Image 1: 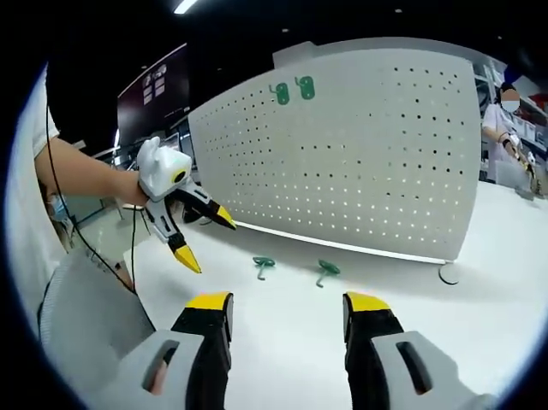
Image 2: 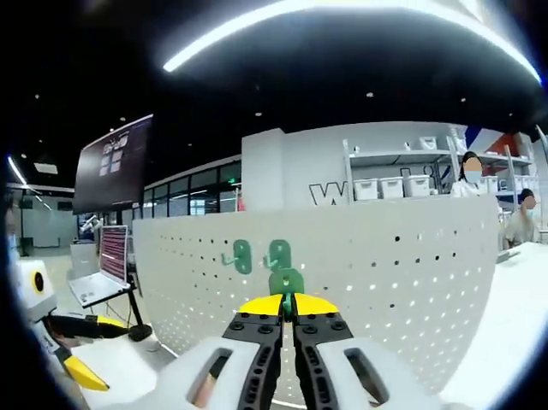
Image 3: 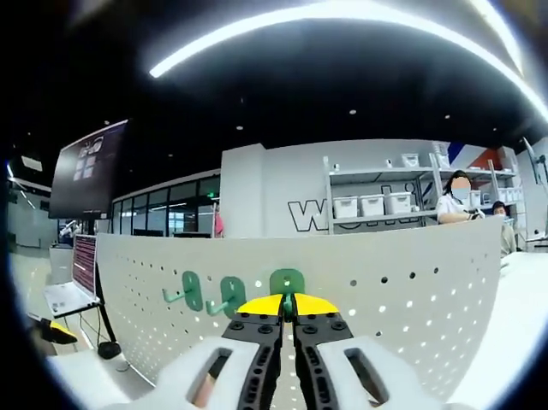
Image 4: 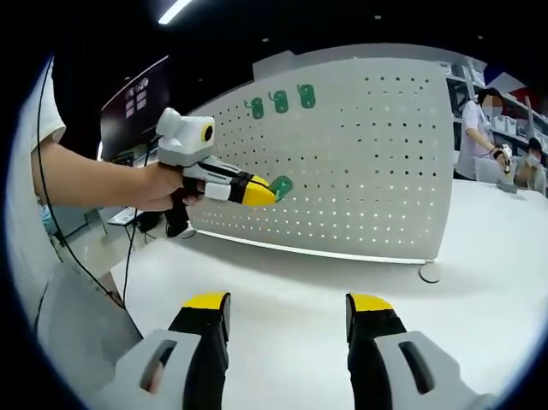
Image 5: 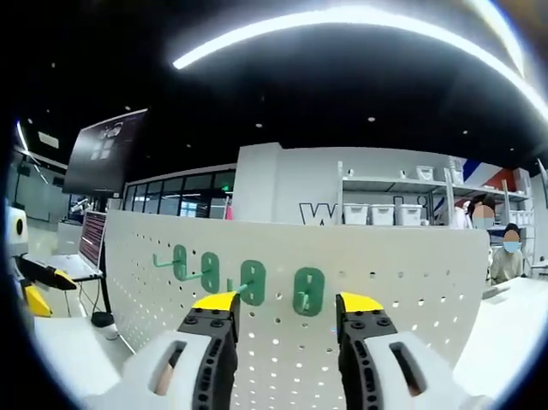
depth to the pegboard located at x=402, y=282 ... 5 inches
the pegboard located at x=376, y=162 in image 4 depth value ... 10 inches
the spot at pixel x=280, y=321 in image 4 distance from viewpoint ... 9 inches
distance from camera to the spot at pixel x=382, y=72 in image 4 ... 7 inches
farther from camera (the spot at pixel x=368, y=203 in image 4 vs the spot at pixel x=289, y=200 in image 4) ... the spot at pixel x=289, y=200 in image 4
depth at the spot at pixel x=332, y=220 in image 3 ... 77 inches
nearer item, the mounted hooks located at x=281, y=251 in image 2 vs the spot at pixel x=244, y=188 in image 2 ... the mounted hooks located at x=281, y=251 in image 2
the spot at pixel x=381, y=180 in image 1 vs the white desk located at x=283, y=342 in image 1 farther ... the spot at pixel x=381, y=180 in image 1
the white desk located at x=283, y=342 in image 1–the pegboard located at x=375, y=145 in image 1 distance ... 12 inches
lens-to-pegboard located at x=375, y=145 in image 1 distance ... 10 inches
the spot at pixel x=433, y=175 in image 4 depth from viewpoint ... 8 inches
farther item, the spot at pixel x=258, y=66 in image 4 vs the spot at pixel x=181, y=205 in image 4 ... the spot at pixel x=258, y=66 in image 4
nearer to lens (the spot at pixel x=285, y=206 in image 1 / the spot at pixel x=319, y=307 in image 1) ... the spot at pixel x=319, y=307 in image 1
